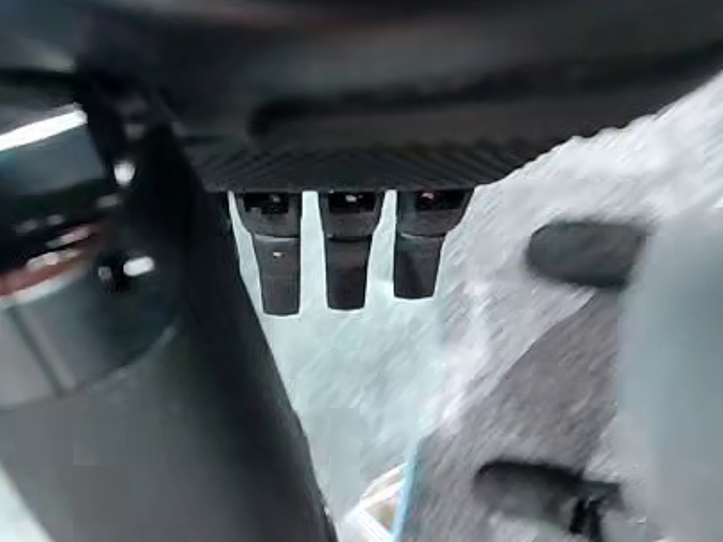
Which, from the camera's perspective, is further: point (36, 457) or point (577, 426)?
point (577, 426)

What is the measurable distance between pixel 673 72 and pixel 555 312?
589 mm

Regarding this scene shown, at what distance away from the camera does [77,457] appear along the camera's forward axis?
0.218 feet

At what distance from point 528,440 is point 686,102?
379 mm

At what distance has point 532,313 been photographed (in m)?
0.62

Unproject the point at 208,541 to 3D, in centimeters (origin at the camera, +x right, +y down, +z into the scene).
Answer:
(-2.5, 4.3, 8.0)

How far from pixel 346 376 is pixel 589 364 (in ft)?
0.90

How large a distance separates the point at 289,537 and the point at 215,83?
7.4 cm

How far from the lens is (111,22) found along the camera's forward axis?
0.05m

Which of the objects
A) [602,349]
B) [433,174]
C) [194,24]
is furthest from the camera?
[602,349]

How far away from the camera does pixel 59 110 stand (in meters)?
0.06

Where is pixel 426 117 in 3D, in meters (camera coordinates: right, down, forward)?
(0.007, -0.017, 0.066)

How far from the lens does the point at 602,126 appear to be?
70 millimetres

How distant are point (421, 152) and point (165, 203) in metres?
0.04

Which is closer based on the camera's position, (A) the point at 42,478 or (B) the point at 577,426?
(A) the point at 42,478

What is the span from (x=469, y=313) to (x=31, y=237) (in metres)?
0.60

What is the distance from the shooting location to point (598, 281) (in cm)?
58.7

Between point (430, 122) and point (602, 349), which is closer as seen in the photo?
point (430, 122)

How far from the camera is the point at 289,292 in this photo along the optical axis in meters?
0.17

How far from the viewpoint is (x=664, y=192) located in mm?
600

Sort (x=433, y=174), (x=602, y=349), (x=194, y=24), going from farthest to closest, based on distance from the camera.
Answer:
(x=602, y=349) > (x=433, y=174) > (x=194, y=24)

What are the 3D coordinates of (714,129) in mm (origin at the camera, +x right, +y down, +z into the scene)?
(341, -134, 591)

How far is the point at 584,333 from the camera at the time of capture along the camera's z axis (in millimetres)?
611
